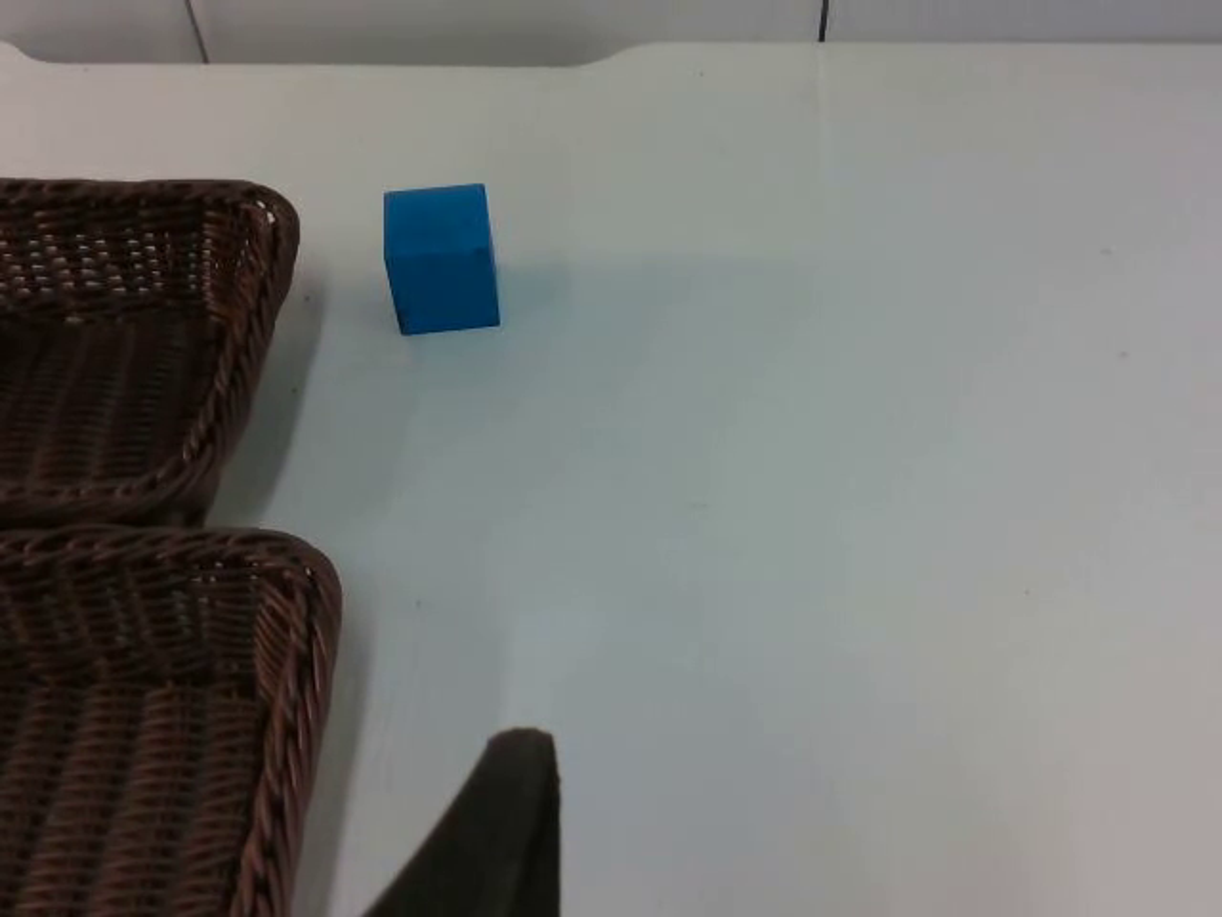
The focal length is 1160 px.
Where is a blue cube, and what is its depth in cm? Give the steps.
Pixel: (434, 228)
Opposite edges: (433, 190), (445, 328)
Apparent size = √((445 − 433)² + (328 − 190)²) = 139 px
Real size ≈ 6.6 cm
Distance = focal length × real size / apparent size = 1160 × 6.6 / 139 = 55.1 cm
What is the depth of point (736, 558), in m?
0.477
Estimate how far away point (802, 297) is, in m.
0.580
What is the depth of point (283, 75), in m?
0.730
